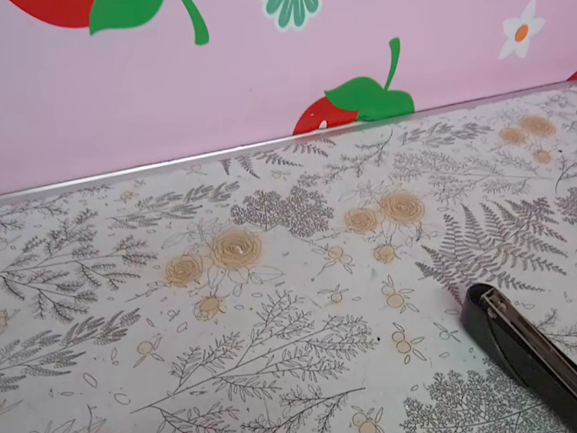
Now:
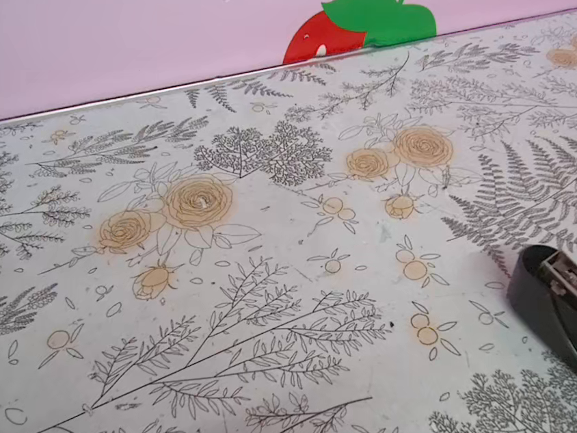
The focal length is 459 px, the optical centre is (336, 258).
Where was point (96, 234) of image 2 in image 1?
[163, 272]
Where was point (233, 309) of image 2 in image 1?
[266, 327]
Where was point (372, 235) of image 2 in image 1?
[364, 275]
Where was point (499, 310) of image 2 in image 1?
[454, 330]
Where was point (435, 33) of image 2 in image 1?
[413, 110]
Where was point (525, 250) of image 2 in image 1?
[471, 287]
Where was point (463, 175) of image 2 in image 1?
[432, 230]
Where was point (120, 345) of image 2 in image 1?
[189, 352]
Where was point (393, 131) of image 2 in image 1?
[380, 195]
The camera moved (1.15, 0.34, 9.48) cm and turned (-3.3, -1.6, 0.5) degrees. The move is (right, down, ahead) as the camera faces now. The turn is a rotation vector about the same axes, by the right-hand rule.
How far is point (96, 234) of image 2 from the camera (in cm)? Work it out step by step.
Match in image 1: (163, 272)
Lens distortion: small
Without the rotation = (163, 272) rotated by (3.3, 1.6, -0.5) degrees = (178, 247)
Parallax in x = 178 − 96 = 82 px
Pixels from centre = 178 − 336 = -158 px
Depth = (focal length × move right − pixels from centre × move ahead) / parallax = (459 × 1.15 − (-158) × 9.48) / 82 = (527.85 − (-1497.84)) / 82 = 2025.69 / 82 = 24.7 cm
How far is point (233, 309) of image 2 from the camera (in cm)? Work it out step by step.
Match in image 1: (266, 327)
Lens distortion: small
Without the rotation = (266, 327) rotated by (3.3, 1.6, -0.5) degrees = (280, 301)
Parallax in x = 280 − 233 = 47 px
Pixels from centre = 280 − 336 = -56 px
Depth = (focal length × move right − pixels from centre × move ahead) / parallax = (459 × 1.15 − (-56) × 9.48) / 47 = (527.85 − (-530.88)) / 47 = 1058.73 / 47 = 22.5 cm
